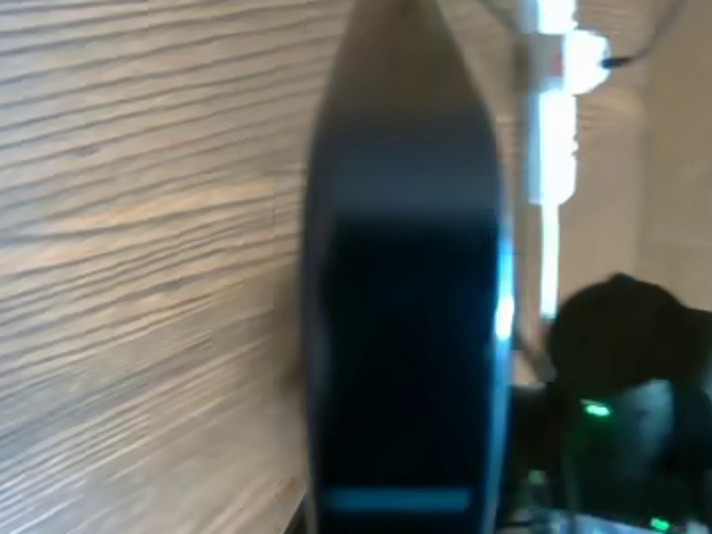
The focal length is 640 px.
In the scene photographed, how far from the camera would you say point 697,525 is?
0.837ft

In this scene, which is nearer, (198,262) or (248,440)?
(198,262)

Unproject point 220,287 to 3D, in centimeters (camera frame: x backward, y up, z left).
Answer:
(-32.1, -1.0, 6.6)

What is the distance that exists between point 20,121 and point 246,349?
15.2cm

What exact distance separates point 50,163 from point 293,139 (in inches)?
5.11

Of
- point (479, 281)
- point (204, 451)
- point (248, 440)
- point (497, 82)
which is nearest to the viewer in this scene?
point (479, 281)

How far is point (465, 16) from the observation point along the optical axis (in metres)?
0.463

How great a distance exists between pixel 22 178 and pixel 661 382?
243mm

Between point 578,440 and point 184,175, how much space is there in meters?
0.203

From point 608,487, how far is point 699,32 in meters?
0.747

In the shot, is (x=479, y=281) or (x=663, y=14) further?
(x=663, y=14)

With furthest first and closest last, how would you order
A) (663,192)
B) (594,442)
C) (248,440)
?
(663,192), (248,440), (594,442)

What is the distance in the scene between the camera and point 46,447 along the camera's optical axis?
264 mm

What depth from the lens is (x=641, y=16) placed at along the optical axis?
30.90 inches

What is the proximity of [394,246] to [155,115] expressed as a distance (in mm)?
259

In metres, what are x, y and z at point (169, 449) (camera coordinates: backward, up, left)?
(-0.310, -0.086, 0.088)

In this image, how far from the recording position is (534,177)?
0.573 metres

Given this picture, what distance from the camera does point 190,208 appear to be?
11.89 inches

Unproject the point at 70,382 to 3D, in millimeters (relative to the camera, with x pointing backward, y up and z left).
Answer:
(-268, -47, 115)

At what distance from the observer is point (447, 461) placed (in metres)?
0.051

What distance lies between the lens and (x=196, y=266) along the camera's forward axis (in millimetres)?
309

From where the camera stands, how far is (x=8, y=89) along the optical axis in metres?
0.235

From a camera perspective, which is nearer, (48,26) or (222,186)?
(48,26)
